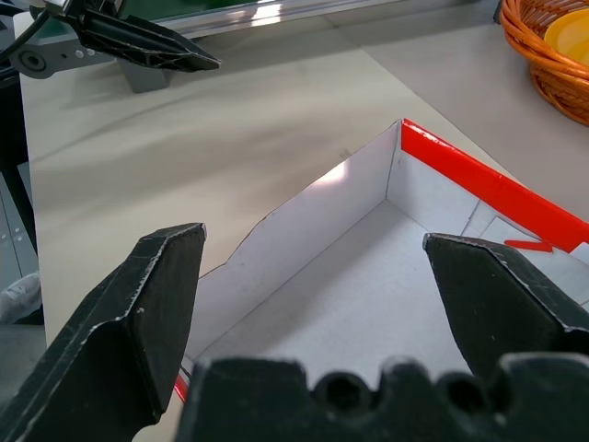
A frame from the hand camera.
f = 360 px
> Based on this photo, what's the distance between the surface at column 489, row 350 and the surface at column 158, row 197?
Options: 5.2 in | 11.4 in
11.4 in
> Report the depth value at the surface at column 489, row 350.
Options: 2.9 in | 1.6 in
2.9 in
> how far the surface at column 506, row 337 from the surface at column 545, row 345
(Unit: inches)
0.3 in
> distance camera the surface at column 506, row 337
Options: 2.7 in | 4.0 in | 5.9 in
2.7 in
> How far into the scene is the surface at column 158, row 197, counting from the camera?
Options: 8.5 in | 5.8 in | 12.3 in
12.3 in
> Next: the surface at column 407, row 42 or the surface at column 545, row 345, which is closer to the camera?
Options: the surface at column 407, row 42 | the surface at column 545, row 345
the surface at column 545, row 345
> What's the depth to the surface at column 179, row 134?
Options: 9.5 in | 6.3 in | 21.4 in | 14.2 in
14.2 in
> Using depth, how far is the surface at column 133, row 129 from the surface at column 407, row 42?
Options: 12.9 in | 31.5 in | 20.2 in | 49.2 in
12.9 in
